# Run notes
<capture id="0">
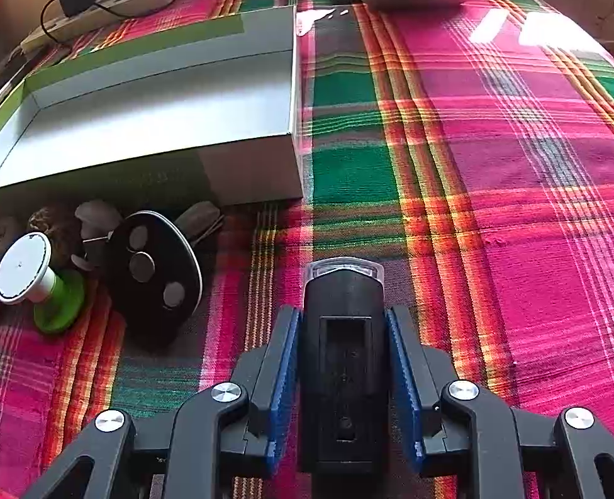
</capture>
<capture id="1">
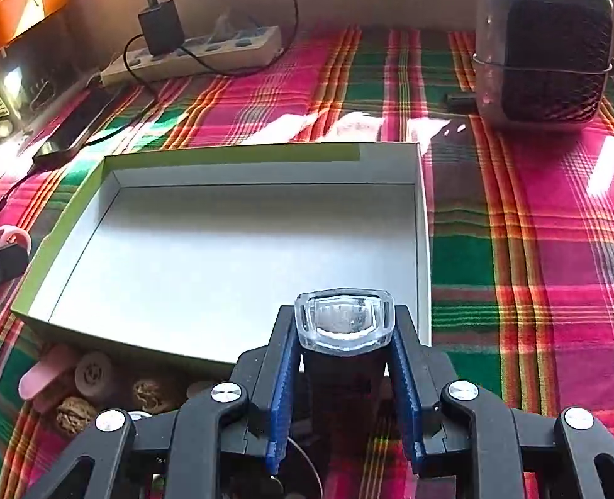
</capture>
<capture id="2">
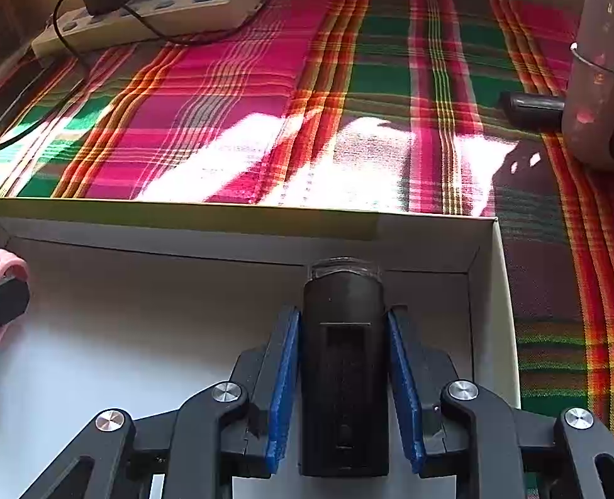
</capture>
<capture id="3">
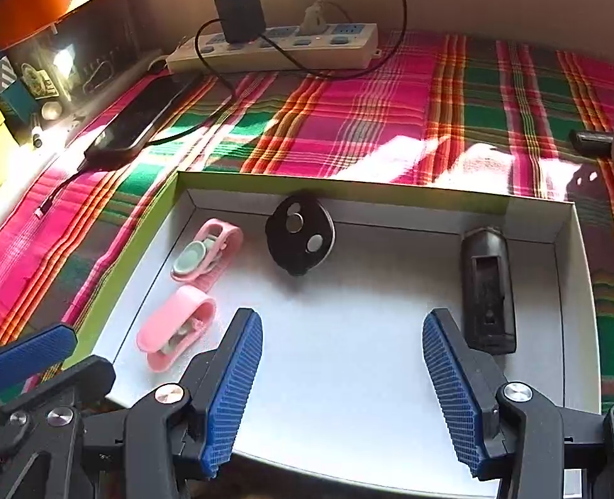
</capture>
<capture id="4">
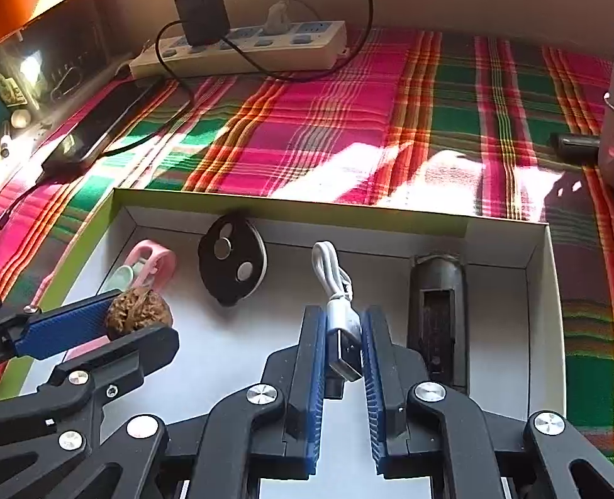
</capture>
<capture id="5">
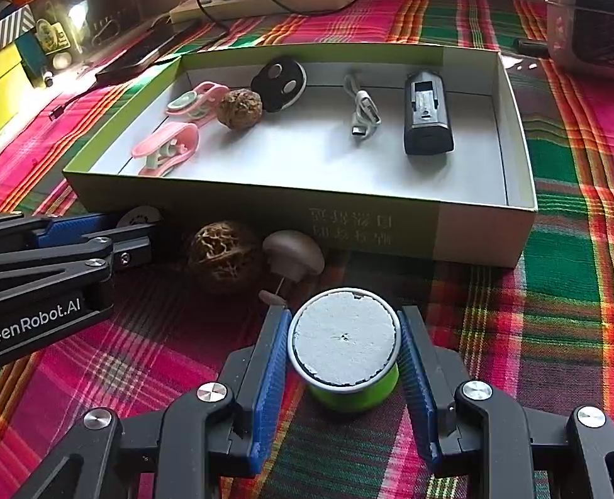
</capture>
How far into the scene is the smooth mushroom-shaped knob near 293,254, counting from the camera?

14.5 cm

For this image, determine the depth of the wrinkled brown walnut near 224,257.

14.7 cm

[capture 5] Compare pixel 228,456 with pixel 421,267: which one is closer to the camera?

Pixel 228,456

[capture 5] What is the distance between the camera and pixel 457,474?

6.7 cm

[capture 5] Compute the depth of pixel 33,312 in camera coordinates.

8.8 cm

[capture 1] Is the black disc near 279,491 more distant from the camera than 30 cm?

No

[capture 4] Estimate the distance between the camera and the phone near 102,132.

31.3 cm

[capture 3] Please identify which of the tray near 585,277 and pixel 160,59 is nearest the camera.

The tray near 585,277

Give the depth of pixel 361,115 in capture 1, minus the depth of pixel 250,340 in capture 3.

19.9 cm

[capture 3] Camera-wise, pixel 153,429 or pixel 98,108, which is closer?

Pixel 153,429

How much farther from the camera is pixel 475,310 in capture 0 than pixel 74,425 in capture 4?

3.6 cm

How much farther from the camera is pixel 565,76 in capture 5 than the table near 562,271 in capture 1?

5.1 cm

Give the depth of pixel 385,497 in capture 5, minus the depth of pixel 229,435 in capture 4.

3.5 cm

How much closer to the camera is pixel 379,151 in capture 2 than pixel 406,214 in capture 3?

3.3 cm

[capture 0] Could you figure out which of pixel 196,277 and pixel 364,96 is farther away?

Pixel 364,96

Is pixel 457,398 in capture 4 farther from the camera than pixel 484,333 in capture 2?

No

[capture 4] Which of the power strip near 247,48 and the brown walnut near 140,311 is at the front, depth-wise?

The brown walnut

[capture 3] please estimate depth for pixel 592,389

11.6 cm

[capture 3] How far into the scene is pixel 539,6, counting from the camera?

31.8 cm

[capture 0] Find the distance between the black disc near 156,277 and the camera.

13.2 cm

